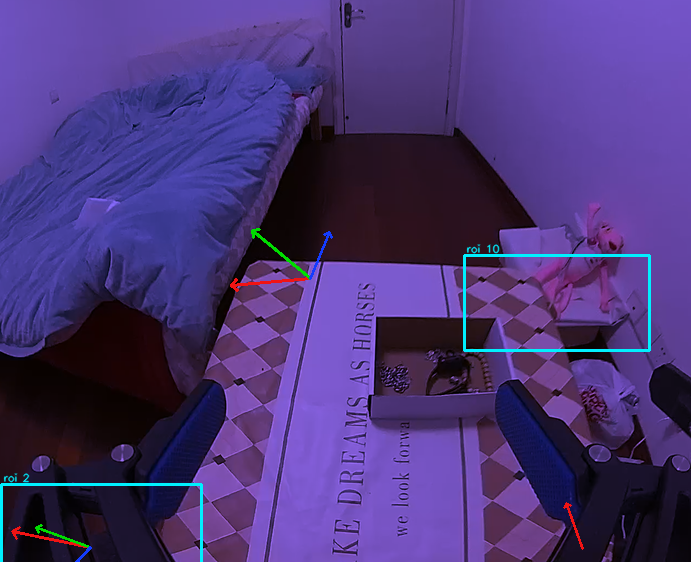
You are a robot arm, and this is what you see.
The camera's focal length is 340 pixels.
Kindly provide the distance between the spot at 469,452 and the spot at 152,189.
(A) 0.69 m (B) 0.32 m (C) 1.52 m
(A)
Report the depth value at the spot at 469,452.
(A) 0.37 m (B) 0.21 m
(A)
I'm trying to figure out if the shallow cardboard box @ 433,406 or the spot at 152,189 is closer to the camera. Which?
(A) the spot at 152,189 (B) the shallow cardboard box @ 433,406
(B)
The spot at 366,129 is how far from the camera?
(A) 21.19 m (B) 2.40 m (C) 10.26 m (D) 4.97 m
(B)
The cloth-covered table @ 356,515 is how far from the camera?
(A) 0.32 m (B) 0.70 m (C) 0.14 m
(A)
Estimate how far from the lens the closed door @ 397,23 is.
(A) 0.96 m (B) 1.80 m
(B)
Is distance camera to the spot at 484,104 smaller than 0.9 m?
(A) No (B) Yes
(A)
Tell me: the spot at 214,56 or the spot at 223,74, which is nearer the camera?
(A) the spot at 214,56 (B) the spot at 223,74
(B)
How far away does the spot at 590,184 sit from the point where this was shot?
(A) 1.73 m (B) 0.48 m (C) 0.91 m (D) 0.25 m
(C)
